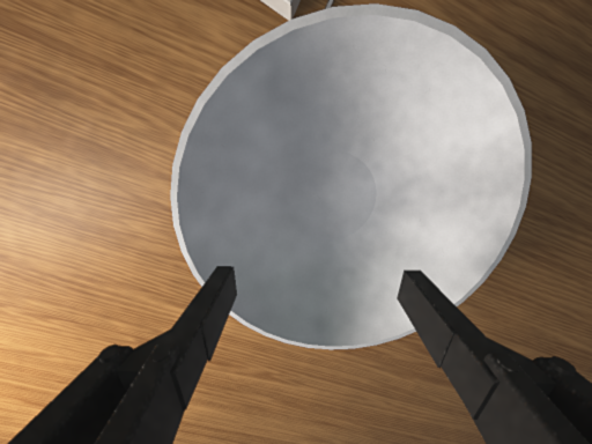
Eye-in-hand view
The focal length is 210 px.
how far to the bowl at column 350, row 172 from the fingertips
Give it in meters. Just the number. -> 0.086
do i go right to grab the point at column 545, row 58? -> yes
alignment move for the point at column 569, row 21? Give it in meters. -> 0.150 to the right / 0.133 up
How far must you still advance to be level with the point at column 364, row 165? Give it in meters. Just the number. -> 0.068
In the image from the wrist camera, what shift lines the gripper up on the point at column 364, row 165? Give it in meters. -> 0.037 to the right / 0.050 up
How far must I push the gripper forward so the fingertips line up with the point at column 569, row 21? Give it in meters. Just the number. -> 0.075
